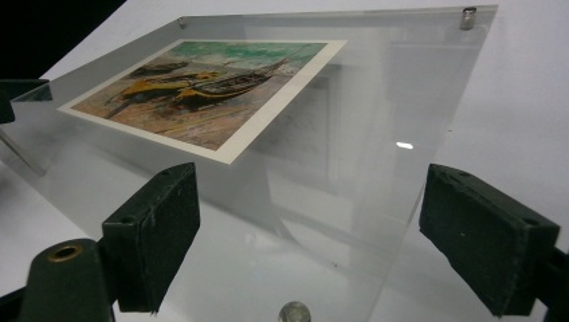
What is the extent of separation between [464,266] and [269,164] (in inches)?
5.04

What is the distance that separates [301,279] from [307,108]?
11.5 centimetres

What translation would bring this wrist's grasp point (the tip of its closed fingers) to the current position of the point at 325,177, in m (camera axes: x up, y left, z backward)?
(-0.003, -0.015, -0.056)

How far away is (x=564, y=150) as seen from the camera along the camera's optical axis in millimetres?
133

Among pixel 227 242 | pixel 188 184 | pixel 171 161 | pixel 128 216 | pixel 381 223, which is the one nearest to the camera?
pixel 128 216

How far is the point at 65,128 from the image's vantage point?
32.1 centimetres

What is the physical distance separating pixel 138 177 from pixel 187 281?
0.103m

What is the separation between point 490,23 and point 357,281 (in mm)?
189

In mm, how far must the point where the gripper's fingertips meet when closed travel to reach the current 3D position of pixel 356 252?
53

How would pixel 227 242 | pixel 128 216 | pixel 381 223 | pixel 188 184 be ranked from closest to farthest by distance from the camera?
pixel 128 216, pixel 188 184, pixel 381 223, pixel 227 242

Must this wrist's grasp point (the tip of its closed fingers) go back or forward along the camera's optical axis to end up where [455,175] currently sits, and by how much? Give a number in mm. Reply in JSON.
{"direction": "back", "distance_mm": 26}

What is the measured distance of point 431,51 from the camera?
7.71 inches

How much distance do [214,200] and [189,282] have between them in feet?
0.165

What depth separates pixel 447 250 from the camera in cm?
8.5

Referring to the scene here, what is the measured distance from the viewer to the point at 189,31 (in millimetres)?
353

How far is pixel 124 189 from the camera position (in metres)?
0.224

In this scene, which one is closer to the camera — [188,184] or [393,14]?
[188,184]

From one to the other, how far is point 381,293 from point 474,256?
0.061m

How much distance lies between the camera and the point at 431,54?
0.194 meters

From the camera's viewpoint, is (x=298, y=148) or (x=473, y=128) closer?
(x=473, y=128)

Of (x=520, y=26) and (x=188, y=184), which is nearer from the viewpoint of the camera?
(x=188, y=184)

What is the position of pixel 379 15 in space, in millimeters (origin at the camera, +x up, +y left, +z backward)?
(120, -78, -239)

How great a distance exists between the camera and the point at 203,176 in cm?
20.4

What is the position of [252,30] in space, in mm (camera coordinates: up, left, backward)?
(135, 32, -300)

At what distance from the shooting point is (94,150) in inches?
10.65

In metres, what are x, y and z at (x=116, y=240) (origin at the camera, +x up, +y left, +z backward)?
(-0.017, 0.036, -0.063)

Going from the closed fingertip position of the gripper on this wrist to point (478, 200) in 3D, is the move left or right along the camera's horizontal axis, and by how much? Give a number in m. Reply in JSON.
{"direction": "right", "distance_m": 0.041}
